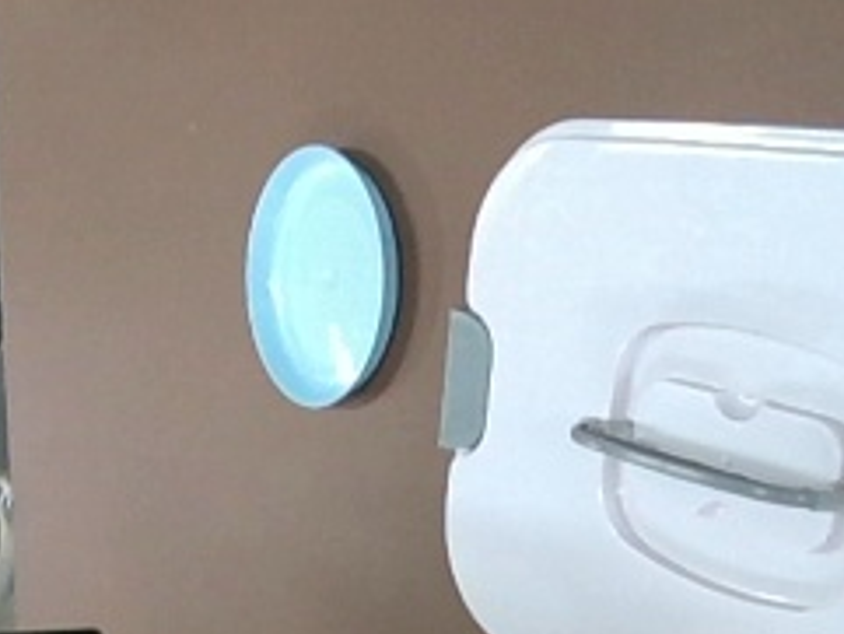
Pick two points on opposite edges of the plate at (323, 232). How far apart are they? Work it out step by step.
True size ≈ 18.1 cm
Opposite edges: (322, 148), (322, 404)
Size in pixels = 404 - 148 = 256 px
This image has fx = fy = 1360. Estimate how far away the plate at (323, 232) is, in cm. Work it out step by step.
Depth = focal length × true size / size in pixels = 1360 × 18.1 / 256 = 96.2 cm
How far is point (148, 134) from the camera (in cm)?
121.5
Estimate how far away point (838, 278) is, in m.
0.455
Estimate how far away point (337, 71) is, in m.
0.960
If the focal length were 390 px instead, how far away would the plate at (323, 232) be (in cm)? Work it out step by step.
Depth = focal length × true size / size in pixels = 390 × 18.1 / 256 = 27.6 cm
